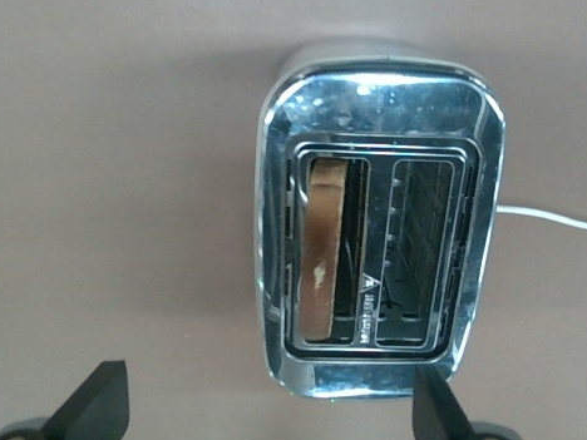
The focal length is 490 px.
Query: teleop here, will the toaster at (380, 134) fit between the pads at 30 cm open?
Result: yes
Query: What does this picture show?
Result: A shiny metallic toaster seen from above on a plain brownish surface, with a brown, bread-like slice in its left slot, a white cord on the right and two dark gripper fingers at the bottom edge.
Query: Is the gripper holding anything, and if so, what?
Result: No, the gripper's fingers are open with nothing held between them.
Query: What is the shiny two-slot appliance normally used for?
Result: Toasting bread
